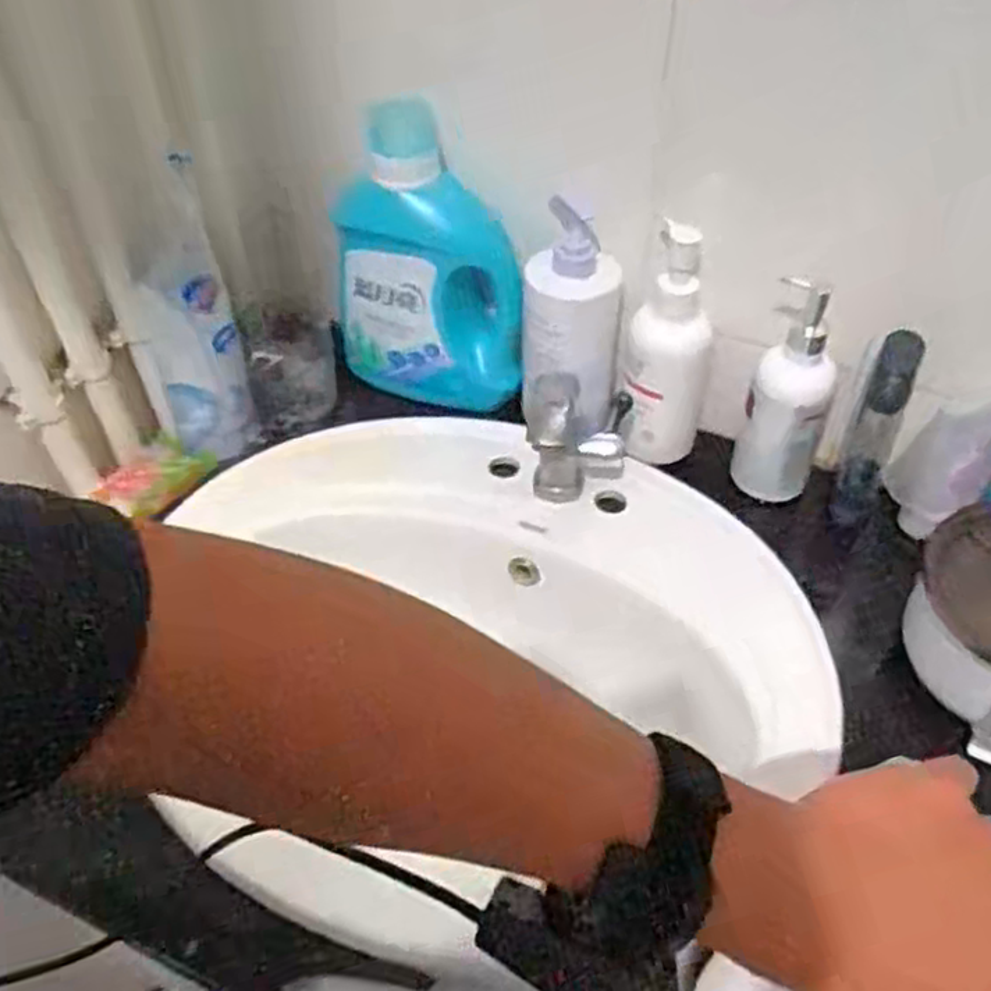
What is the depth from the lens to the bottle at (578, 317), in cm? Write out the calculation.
Opposite edges: (574, 208), (574, 438)
Actual size across the view ≈ 20.2 cm
Size in pixels = 438 − 208 = 230 px
Focal length ≈ 920 px
Depth = focal length × actual size ÷ size in pixels = 920 × 20.2 ÷ 230 = 80.8 cm
